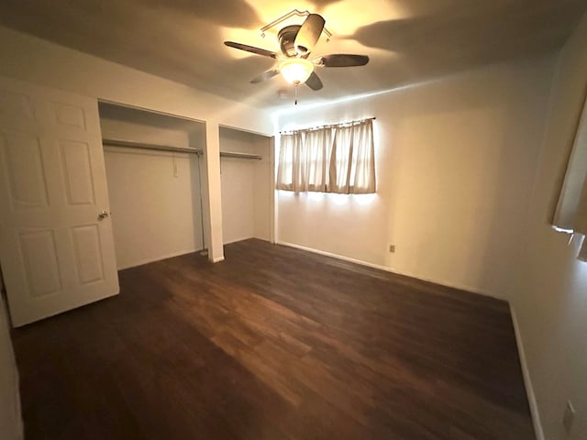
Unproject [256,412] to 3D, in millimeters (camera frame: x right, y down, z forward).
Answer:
(-216, 1121, 1327)

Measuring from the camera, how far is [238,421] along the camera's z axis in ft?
4.21

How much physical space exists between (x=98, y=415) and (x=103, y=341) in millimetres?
741

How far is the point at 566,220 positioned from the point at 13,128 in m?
3.76

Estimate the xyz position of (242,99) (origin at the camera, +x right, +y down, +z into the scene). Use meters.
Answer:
(-0.78, -1.84, 3.50)

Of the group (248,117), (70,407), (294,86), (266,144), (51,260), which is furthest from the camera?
(266,144)

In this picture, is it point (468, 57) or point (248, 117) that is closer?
point (468, 57)

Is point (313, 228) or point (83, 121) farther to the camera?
point (313, 228)

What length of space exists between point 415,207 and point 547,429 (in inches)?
90.3

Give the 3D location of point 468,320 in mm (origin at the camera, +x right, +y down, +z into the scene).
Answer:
(1677, 964, 2193)

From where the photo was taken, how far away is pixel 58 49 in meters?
2.10

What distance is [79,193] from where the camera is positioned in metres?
2.27

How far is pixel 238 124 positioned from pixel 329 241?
2.48 metres

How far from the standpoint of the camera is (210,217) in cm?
356

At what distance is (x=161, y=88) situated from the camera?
2.80 metres

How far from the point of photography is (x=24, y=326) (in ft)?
6.75

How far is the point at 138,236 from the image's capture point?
3.48 metres

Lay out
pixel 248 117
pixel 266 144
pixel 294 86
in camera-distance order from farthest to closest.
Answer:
pixel 266 144, pixel 248 117, pixel 294 86

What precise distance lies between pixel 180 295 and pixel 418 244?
3.06 m

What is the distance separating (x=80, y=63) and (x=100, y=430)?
9.91 feet

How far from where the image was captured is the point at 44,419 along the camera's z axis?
1282mm

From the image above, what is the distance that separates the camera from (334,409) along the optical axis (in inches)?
53.1

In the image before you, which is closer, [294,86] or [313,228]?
[294,86]
